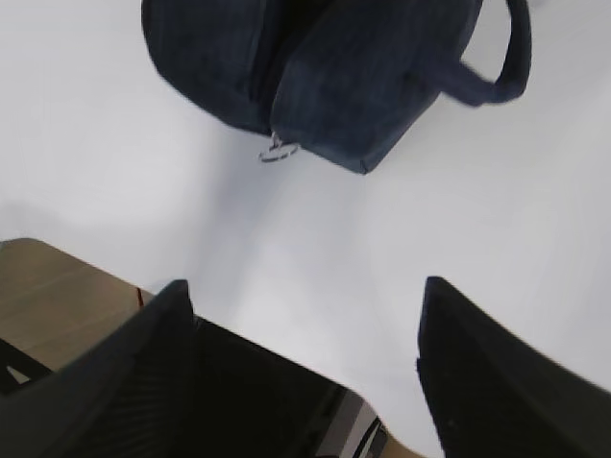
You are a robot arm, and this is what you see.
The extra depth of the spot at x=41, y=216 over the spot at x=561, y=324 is 8.2 cm.
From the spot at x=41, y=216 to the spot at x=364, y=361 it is 31.5 cm.
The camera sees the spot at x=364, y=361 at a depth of 38.7 cm.
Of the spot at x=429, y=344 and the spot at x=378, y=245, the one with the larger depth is the spot at x=378, y=245.
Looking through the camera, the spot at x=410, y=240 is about 36.8 cm away.
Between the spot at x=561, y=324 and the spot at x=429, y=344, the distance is 29.3 cm.
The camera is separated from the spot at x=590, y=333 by 34.8 cm.
